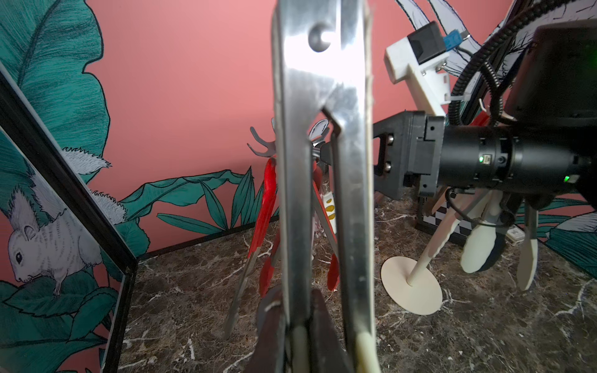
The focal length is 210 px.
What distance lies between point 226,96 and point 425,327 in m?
0.65

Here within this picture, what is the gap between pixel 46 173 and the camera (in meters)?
0.39

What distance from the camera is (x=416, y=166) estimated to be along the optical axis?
176mm

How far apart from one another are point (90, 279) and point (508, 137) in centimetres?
72.7

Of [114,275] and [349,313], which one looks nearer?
[349,313]

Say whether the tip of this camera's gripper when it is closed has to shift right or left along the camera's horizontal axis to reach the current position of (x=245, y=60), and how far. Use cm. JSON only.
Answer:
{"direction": "left", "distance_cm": 10.4}

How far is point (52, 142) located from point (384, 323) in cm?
74.9

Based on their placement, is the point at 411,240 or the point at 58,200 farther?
the point at 411,240

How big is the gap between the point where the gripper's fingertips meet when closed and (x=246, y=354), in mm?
430

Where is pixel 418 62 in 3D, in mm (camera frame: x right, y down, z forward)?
(119, -105, 197)

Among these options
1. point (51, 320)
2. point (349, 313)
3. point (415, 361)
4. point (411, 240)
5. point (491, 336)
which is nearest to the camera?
point (349, 313)

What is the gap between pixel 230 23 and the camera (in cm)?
41.0

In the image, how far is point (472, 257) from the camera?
34.9cm

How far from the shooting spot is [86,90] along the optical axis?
0.38 meters

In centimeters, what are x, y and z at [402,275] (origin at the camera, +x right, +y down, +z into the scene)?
(28.1, 22.8, 53.9)

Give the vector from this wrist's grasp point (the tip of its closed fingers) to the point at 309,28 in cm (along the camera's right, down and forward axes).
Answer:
(0.4, -8.5, -4.4)

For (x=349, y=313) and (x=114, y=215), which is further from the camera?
(x=114, y=215)

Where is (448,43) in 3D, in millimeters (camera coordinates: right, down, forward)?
(145, -120, 194)

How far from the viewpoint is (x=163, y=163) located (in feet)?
1.62

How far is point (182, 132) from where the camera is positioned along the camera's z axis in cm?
47.8

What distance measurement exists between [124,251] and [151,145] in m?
0.30

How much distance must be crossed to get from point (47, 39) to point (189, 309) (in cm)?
53.1

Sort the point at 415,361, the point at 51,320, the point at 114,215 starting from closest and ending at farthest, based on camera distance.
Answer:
the point at 51,320 → the point at 415,361 → the point at 114,215

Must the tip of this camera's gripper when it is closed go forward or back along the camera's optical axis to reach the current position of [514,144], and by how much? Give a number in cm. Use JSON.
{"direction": "forward", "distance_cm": 7.8}

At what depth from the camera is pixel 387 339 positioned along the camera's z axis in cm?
43.5

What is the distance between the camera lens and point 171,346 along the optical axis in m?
0.42

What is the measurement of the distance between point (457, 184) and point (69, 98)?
601 mm
